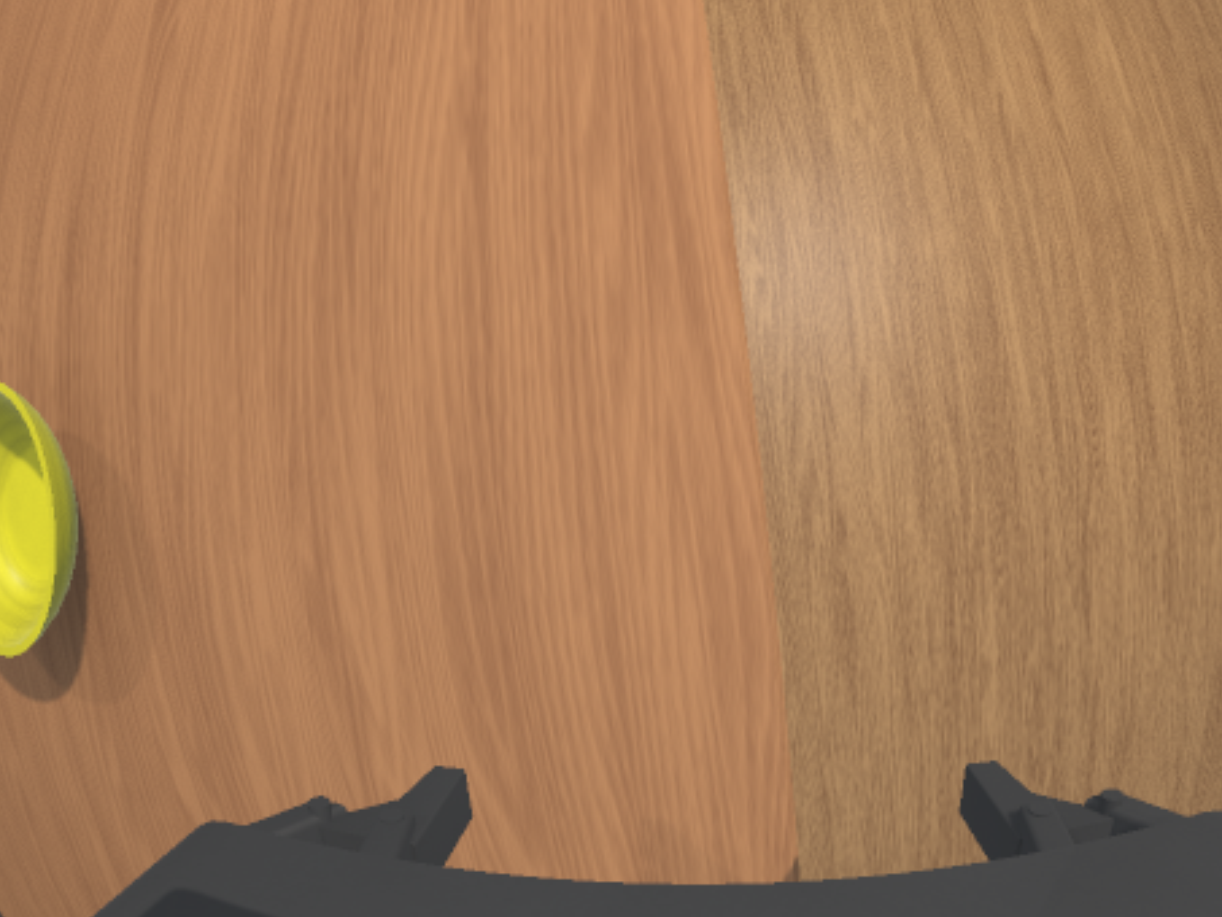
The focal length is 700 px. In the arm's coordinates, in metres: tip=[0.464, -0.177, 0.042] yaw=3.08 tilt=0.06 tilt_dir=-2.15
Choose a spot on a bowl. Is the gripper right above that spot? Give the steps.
Bowl: pixel (1, 516)
Spot straight below the gripper: (708, 715)
Error right in the picture: about -0.264 m
Error up in the picture: about 0.049 m
Picture right, in the arm's axes = (cos(yaw), sin(yaw)) = (cos(3.08), sin(3.08)) = (-0.998, 0.062)
Picture up, in the arm's axes = (-sin(yaw), cos(yaw)) = (-0.062, -0.998)
Move = error right * picture right + error up * picture up = -0.264 * (-0.998, 0.062) + 0.049 * (-0.062, -0.998) = (0.260, -0.065) m
Target = tip + move = (0.464, -0.177) + (0.260, -0.065) = (0.724, -0.242) m
Length of the move = sqrt(0.260^2 + (-0.065)^2) = 0.268 m
Lined up (within 0.02 m)? 0.268 >= 0.02, so no
